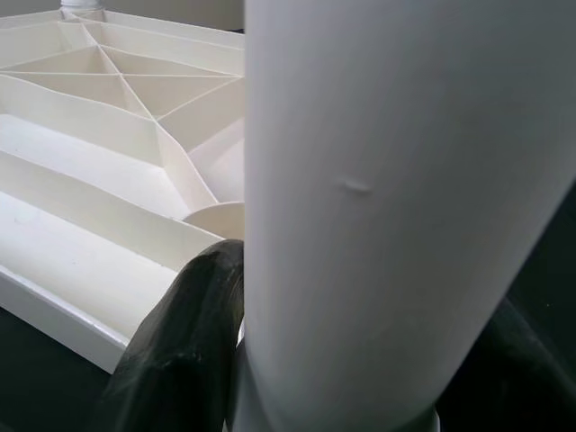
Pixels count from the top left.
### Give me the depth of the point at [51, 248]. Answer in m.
0.166 m from the camera.

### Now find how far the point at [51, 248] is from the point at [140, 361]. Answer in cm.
Roughly 13.9 cm in a straight line.

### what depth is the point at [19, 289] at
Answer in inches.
Roughly 5.0 in.

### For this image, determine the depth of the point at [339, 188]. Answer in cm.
I'd estimate 4.8 cm.

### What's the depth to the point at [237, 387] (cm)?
The point at [237, 387] sits about 6.5 cm away.

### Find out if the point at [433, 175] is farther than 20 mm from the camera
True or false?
true

